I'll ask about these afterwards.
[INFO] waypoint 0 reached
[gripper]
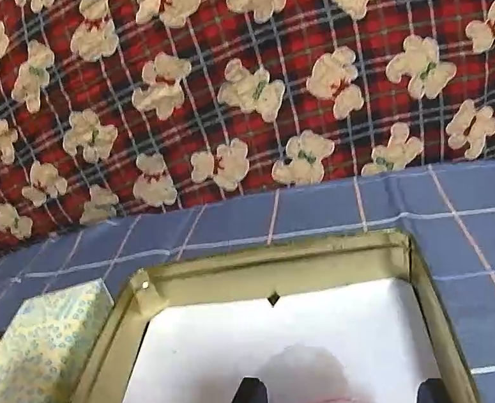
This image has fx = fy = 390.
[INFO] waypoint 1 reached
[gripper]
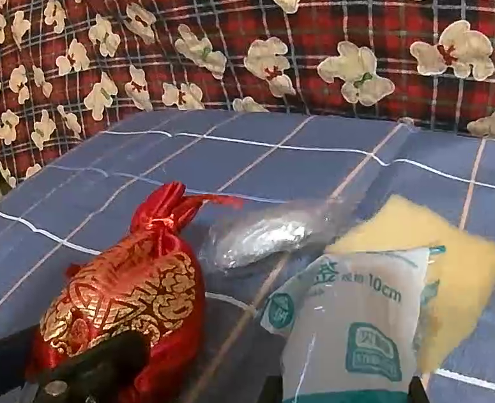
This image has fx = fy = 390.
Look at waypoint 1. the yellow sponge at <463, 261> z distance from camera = 5.6 in
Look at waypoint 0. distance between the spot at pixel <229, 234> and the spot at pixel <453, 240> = 8.5 in
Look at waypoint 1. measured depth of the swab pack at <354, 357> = 3.5 in
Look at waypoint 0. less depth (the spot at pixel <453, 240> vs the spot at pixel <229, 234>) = The spot at pixel <453, 240>
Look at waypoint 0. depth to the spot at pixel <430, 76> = 15.1 in
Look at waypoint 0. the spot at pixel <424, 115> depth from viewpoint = 15.9 in
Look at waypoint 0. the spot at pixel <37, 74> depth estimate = 16.0 in
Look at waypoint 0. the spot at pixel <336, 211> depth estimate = 15.1 in
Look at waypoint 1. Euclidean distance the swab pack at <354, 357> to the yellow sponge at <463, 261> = 3.2 in
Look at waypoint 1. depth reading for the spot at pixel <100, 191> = 13.3 in
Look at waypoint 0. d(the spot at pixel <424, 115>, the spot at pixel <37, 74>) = 17.7 in
